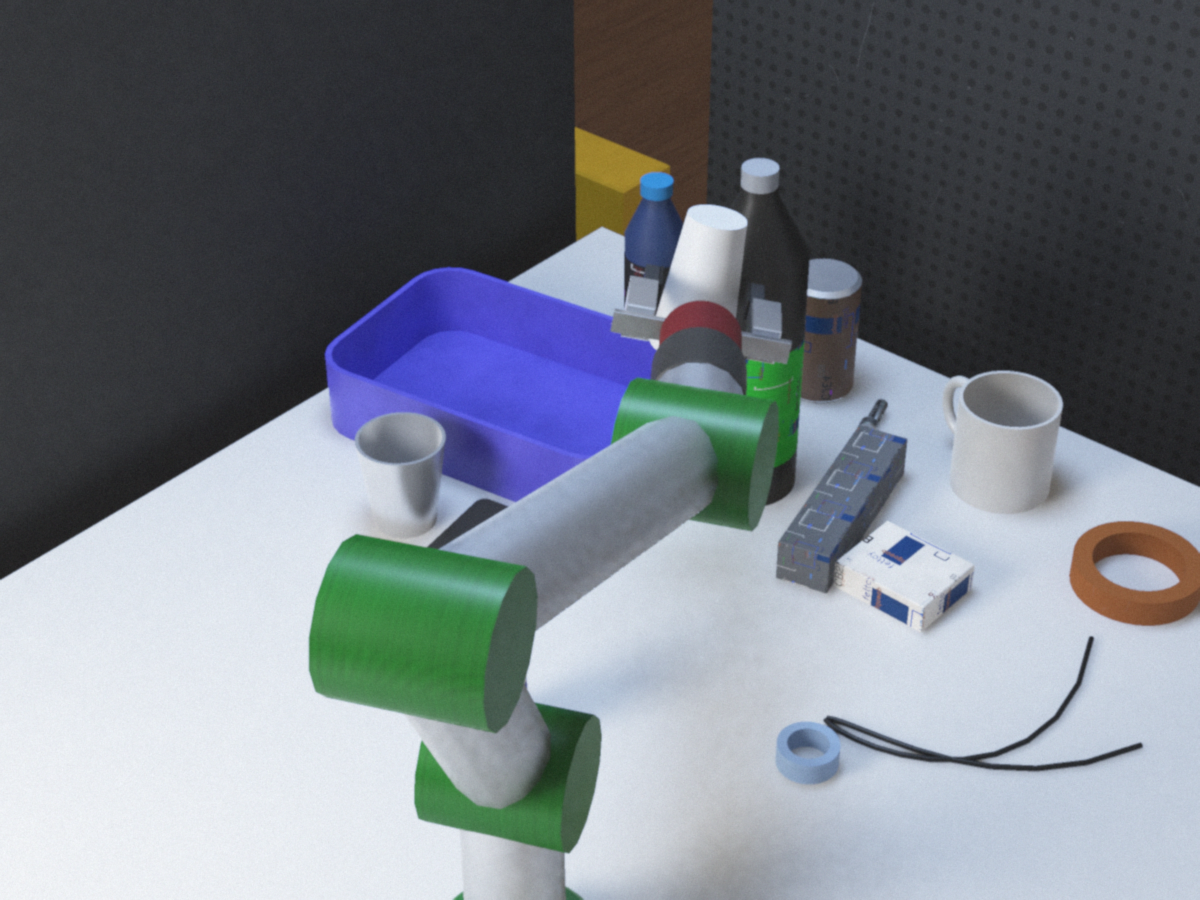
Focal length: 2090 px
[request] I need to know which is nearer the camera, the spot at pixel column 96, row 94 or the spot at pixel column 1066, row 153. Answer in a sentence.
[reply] The spot at pixel column 96, row 94 is in front.
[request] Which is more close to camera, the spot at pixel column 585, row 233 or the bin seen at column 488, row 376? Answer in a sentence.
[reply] The bin seen at column 488, row 376 is closest.
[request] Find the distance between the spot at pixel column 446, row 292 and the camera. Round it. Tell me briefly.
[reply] Estimated at 2.0m.
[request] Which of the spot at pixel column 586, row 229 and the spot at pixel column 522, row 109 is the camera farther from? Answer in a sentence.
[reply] The more distant is the spot at pixel column 586, row 229.
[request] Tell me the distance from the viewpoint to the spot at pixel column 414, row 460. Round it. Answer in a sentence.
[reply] It's 1.8m away.
